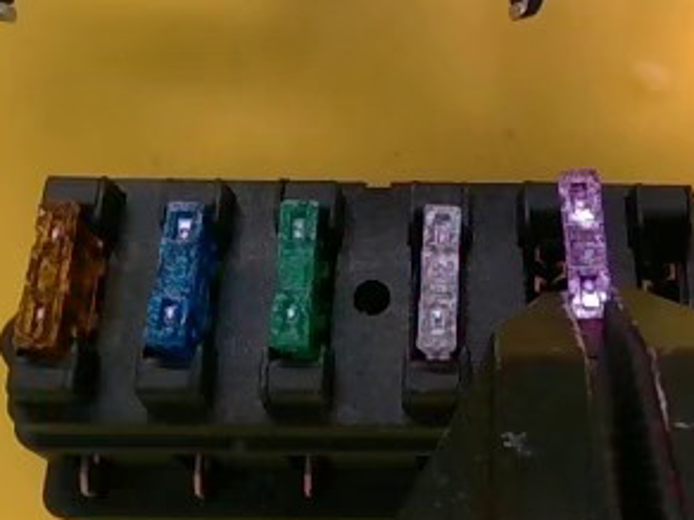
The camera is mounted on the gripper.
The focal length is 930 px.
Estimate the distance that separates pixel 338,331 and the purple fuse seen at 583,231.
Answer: About 0.035m.
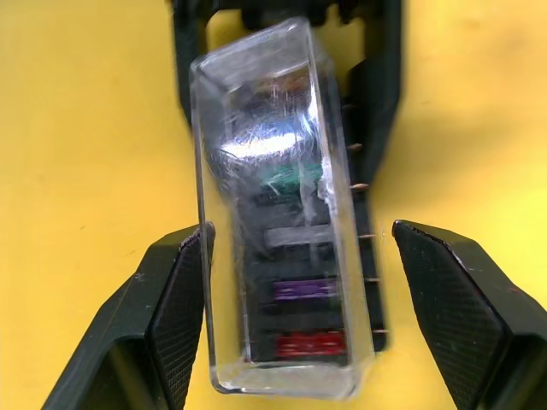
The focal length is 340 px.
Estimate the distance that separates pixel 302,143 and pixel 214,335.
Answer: About 0.058m.
